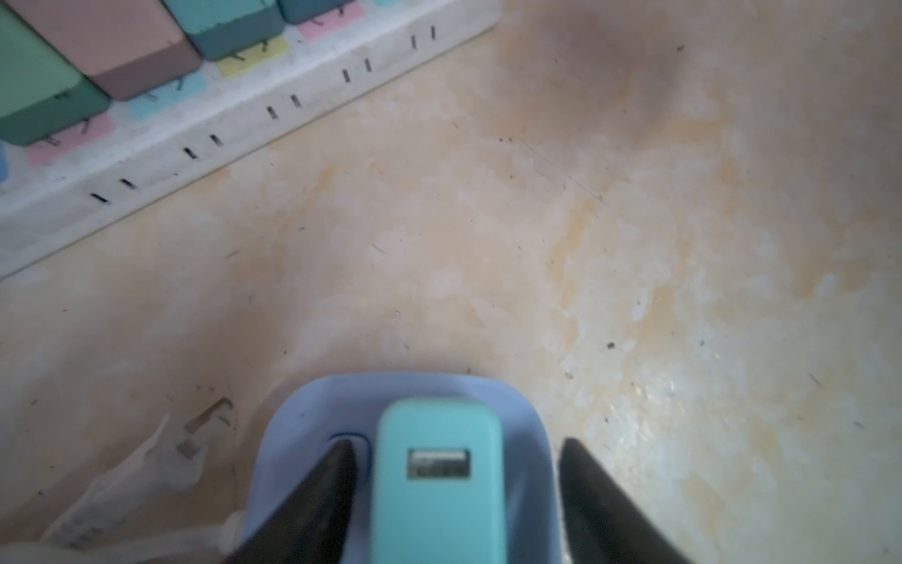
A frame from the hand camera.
Looking at the teal plug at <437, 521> and the long white power strip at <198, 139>, the one closer to the robot's fingers is the teal plug.
Ignoring sideways offset, the pale blue socket block at <176, 90> is ahead of the fingertips along the gripper's pointing direction by 10.4 cm.
The pale blue socket block at <176, 90> is positioned to the gripper's left.
